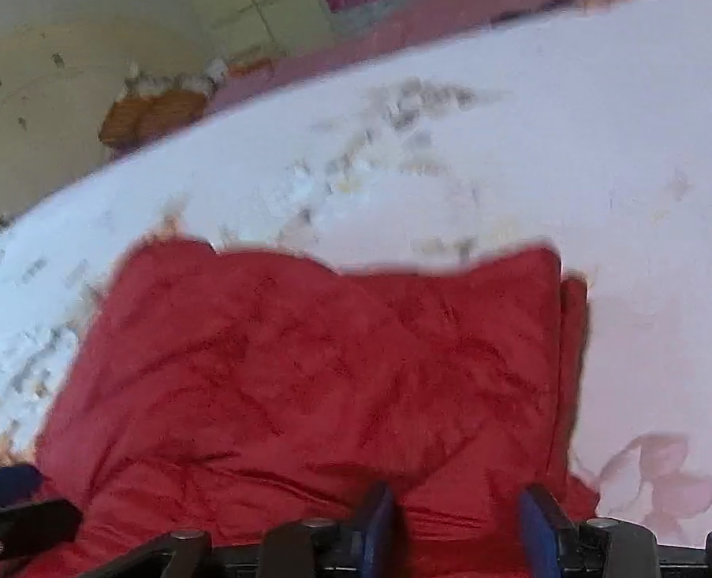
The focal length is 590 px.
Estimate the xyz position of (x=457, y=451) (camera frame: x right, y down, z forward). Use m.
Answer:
(0.026, 0.042, 0.147)

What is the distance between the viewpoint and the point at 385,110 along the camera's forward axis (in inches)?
19.90

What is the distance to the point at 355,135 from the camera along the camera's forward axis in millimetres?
493

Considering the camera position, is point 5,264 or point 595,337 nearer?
point 595,337

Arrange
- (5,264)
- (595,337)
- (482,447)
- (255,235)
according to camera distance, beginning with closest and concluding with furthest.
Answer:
(482,447)
(595,337)
(255,235)
(5,264)

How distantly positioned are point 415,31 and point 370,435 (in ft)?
5.538

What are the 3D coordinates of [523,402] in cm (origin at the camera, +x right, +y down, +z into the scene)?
(4.5, 3.0, 15.2)

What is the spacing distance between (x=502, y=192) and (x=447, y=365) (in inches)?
7.91

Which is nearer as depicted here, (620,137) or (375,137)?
(620,137)

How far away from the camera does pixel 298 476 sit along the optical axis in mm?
154

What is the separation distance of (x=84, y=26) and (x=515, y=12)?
1460 mm

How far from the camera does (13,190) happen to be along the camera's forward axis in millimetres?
1531

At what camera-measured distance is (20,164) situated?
5.112 feet

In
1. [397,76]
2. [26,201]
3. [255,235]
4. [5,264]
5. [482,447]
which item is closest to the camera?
[482,447]

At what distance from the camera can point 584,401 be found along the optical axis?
20.6cm

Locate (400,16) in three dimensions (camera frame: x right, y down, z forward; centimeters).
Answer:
(11.6, -91.0, 182.7)

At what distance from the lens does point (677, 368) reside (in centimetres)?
20.0

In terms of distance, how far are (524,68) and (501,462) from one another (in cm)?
39.9

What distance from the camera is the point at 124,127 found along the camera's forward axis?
187.7 cm

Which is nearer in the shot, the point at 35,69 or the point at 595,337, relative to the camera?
the point at 595,337

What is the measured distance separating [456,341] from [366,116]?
379 mm

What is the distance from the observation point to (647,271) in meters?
0.246
